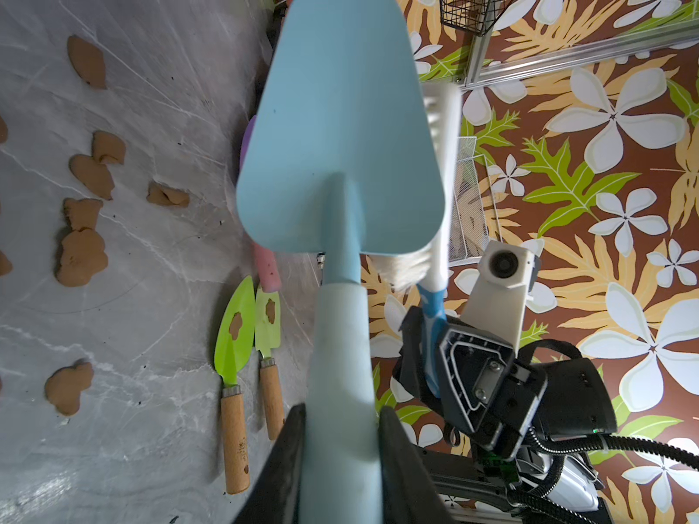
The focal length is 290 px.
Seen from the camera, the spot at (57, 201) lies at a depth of 17.1 centimetres.
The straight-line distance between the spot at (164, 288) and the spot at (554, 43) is 94.6 centimetres.
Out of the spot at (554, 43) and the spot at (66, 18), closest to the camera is the spot at (66, 18).
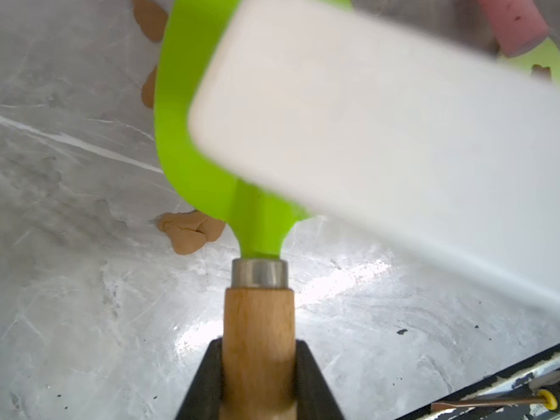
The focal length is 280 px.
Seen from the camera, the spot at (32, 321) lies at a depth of 17.8 centimetres.
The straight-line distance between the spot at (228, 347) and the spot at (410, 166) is 6.4 centimetres.
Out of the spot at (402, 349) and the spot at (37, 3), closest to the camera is the spot at (37, 3).
